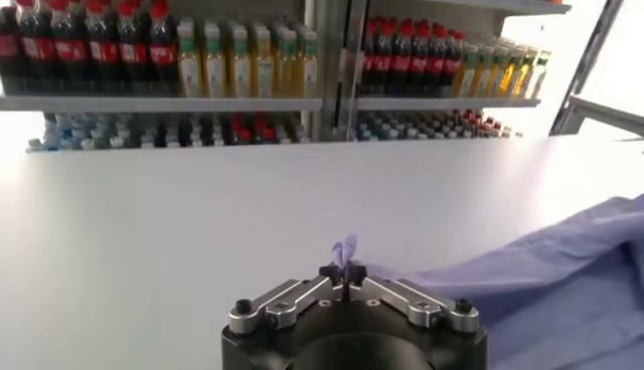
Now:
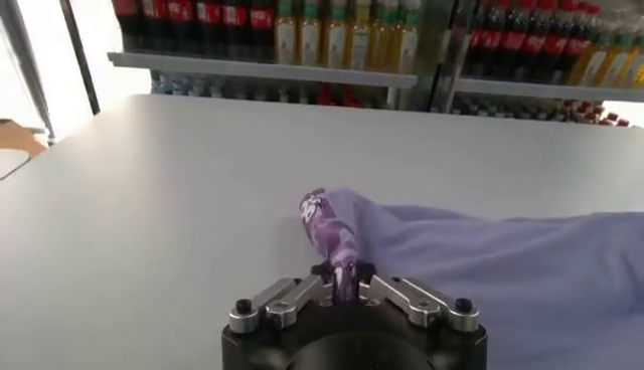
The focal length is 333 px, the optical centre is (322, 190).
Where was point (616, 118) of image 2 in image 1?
[492, 121]
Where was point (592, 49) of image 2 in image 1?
[464, 67]
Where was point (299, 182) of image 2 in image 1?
[202, 230]
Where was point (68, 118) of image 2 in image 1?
out of view
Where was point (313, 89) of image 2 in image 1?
[225, 117]
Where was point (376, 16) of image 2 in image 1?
[278, 47]
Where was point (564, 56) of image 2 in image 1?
[443, 74]
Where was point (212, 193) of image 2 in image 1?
[116, 255]
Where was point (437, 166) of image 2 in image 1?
[328, 196]
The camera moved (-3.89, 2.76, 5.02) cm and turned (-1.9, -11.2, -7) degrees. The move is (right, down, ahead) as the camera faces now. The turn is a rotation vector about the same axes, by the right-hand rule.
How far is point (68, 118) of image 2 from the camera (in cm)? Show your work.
In image 1: out of view, so can't triangulate
Estimated depth ≈ 164.0 cm
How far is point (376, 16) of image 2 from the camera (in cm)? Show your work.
In image 1: (278, 47)
Lens distortion: small
Corrected for the turn = (278, 47) rotated by (1.9, 11.2, 7) degrees = (362, 34)
Parallax in y = 34 - 16 = 18 px
Pixels from centre = 34 - 190 = -156 px
Depth = (focal length * move down - pixels from centre * move ahead) / parallax = (333 * 2.76 - (-156) * 5.02) / 18 = (919.08 - (-783.12)) / 18 = 1702.2 / 18 = 94.6 cm
